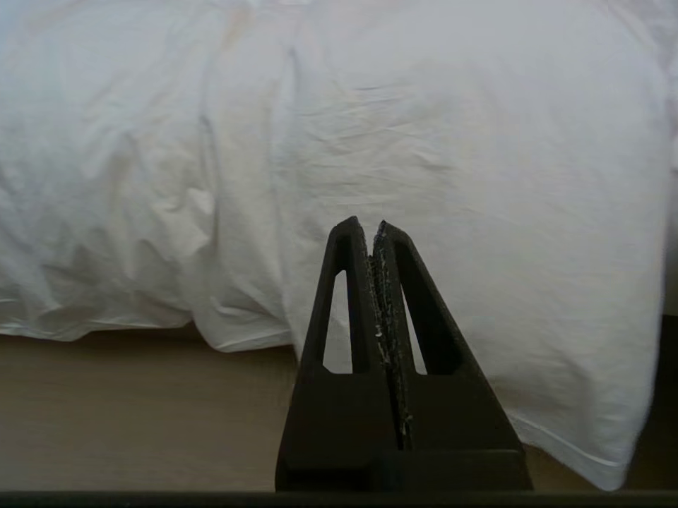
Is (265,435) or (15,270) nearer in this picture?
(15,270)

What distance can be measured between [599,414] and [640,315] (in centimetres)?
10.7

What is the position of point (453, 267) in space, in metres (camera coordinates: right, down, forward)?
(0.115, 0.013, 0.457)

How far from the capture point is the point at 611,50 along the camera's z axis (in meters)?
0.422

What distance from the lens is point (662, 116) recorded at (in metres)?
0.400

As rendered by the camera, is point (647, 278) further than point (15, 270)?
No

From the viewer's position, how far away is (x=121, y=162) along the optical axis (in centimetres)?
54.0

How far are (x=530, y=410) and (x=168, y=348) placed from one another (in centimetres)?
73.5

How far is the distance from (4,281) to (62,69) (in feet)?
0.987

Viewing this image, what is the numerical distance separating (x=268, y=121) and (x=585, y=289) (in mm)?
372

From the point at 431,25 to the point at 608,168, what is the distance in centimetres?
23.3

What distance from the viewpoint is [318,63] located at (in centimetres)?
50.1

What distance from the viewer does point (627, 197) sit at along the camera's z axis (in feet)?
1.344

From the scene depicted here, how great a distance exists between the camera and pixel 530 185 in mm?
427

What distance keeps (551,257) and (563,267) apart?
0.014 m

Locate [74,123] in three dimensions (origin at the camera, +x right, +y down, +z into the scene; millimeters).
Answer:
(-319, -158, 546)

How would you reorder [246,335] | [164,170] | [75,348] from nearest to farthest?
[164,170], [246,335], [75,348]

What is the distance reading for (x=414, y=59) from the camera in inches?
18.45

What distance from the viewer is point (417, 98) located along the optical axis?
46.1 cm

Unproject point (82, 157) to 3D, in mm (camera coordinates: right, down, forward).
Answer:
(-305, -115, 541)

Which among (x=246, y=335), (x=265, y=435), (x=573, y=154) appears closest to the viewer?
(x=573, y=154)

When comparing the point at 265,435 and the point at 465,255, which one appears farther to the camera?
the point at 265,435

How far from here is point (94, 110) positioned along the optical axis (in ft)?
1.800
